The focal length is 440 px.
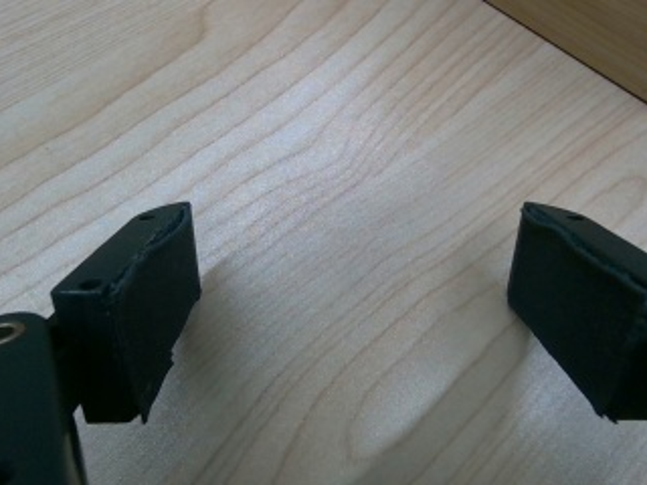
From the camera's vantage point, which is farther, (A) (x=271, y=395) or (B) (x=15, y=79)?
(B) (x=15, y=79)

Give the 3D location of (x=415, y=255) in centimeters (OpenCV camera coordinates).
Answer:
(2.2, 0.3, 10.6)

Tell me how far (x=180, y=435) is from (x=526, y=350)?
0.249ft

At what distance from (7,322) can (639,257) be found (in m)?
0.09

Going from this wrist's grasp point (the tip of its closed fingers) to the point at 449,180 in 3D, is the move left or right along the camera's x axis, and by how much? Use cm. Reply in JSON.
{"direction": "right", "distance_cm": 2.8}

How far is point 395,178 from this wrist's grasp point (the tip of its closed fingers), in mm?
20

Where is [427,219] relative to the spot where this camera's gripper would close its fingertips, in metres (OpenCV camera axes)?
(0.021, -0.001, 0.002)

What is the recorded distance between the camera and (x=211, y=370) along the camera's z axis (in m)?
0.09

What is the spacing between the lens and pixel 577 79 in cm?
13.0

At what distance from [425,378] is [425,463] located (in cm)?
1.7

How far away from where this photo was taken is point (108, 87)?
12.7 centimetres

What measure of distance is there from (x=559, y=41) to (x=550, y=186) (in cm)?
5.2

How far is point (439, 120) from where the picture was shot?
12.3cm

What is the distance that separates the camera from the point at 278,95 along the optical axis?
12.6cm

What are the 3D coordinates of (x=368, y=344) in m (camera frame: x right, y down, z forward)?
(0.010, 0.023, 0.097)

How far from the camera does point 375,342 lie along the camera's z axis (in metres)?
0.10

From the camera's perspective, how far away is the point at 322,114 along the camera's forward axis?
0.405ft

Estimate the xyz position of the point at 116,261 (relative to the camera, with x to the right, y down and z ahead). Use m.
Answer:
(-0.032, 0.003, 0.068)

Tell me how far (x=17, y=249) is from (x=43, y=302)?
1.6 cm

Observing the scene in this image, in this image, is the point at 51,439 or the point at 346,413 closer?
the point at 51,439

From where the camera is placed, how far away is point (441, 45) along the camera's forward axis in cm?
13.5

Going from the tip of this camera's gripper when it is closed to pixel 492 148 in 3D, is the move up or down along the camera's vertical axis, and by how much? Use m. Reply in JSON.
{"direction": "up", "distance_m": 0.021}

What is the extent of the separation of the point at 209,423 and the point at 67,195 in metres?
0.07

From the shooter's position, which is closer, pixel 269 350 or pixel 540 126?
pixel 269 350

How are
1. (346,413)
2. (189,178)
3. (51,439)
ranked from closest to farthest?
(51,439), (346,413), (189,178)

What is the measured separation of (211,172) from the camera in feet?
0.38

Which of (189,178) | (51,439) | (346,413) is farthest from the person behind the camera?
(189,178)
